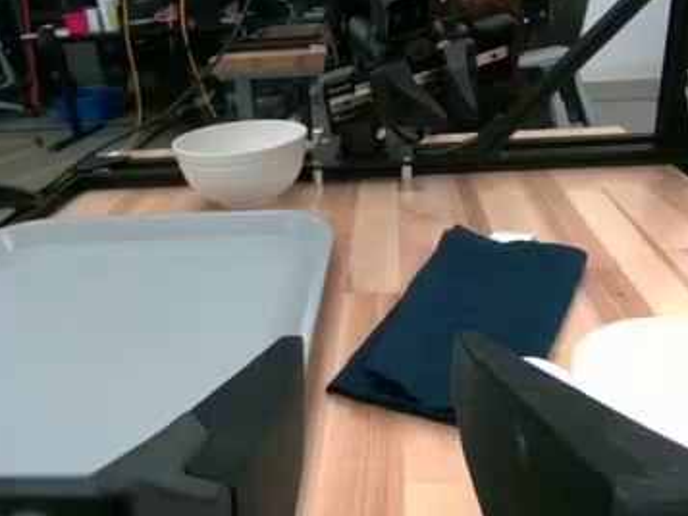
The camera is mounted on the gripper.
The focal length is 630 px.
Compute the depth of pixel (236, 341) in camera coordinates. ~436 mm
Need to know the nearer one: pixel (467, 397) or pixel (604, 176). Pixel (467, 397)
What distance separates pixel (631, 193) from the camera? ~654 mm
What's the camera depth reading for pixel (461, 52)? ~533 mm
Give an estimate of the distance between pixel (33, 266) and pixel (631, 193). ~598 mm
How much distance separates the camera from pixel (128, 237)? ~619 mm
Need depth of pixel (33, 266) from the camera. ~574 mm
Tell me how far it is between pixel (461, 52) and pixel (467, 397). ~485 mm
